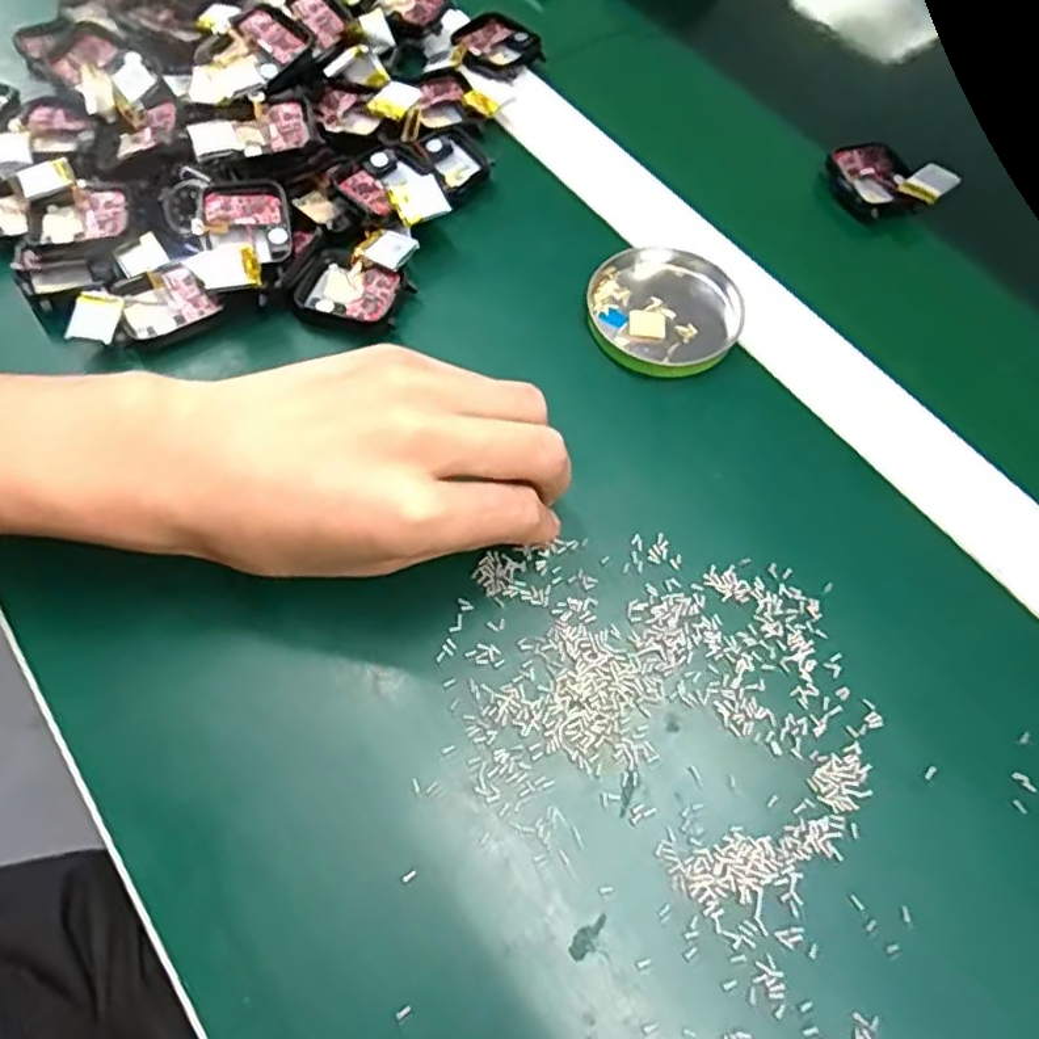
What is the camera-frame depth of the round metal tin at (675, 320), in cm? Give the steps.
Edges: (586, 312), (745, 312)
Real span across the view ≈ 6.9 cm
Span in the image = 745 - 586 = 159 px
Focal length ≈ 780 px
Distance from the camera = focal length × real span / span in the image = 780 × 6.9 / 159 = 33.8 cm
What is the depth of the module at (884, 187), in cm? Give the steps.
Edges: (837, 201), (959, 175)
Real span across the view ≈ 6.2 cm
Span in the image = √((959 - 837)² + (201 - 175)²) = 125 px
Distance from the camera = focal length × real span / span in the image = 780 × 6.2 / 125 = 38.7 cm
